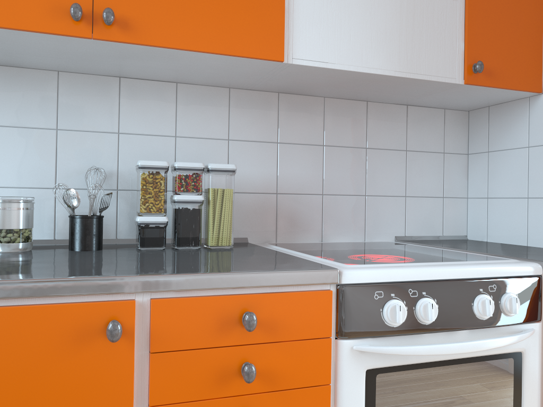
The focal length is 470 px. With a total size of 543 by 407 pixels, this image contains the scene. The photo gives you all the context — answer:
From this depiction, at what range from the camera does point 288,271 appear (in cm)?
101

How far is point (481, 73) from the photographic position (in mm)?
1576

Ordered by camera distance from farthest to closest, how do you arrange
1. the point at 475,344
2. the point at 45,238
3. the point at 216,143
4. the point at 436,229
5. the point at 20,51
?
1. the point at 436,229
2. the point at 216,143
3. the point at 45,238
4. the point at 20,51
5. the point at 475,344

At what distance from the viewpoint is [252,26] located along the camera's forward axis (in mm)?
1313

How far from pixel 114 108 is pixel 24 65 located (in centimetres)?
29

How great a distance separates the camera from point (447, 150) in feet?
6.48

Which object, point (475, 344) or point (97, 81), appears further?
point (97, 81)

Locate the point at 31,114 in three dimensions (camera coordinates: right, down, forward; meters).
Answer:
(-0.70, -0.26, 1.46)

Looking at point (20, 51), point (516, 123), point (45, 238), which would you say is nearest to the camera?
point (20, 51)

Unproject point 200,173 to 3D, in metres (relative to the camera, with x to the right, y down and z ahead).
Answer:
(-0.17, -0.07, 1.42)

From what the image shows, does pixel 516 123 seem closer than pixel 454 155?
Yes

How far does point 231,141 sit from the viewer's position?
167 centimetres

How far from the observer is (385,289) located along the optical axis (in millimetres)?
1087

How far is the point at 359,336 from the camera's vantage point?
1062 millimetres

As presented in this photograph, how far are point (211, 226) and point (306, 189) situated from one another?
0.48 metres

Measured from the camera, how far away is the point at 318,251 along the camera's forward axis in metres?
1.41

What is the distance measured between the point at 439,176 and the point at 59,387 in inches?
64.1

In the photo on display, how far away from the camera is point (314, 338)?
104 cm

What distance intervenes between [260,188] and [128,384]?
0.93 meters

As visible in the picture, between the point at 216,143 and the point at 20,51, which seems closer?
the point at 20,51

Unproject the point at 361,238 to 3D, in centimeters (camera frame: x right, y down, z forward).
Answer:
(41, 16, 184)

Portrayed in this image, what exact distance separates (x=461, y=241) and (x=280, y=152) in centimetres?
83

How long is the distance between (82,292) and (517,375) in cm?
110
